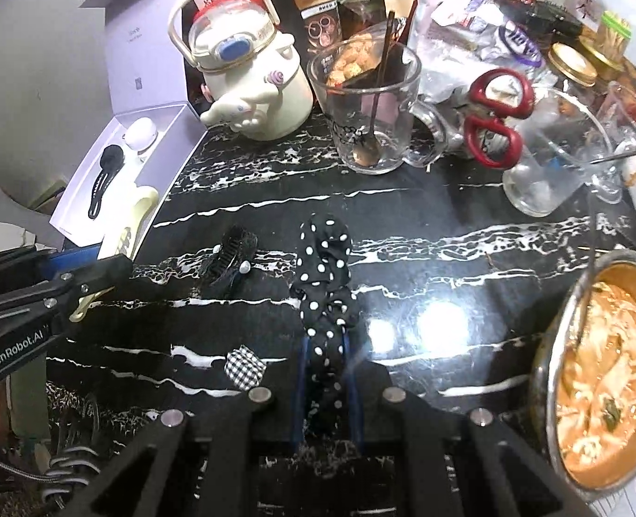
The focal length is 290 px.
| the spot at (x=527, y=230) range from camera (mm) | 215 |
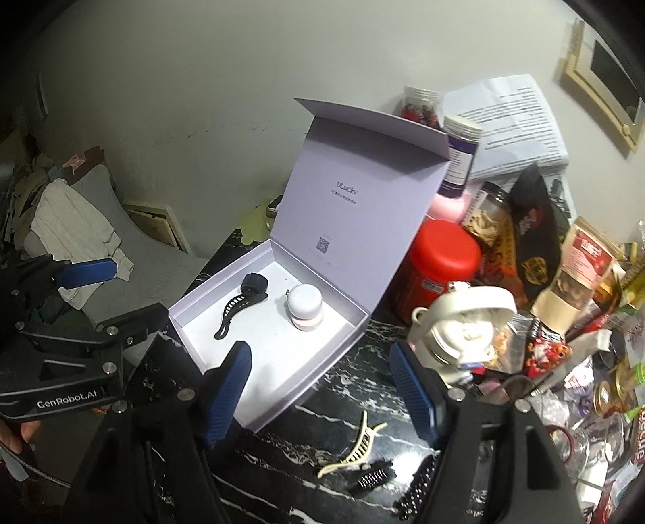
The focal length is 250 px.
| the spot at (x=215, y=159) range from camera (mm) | 565 |
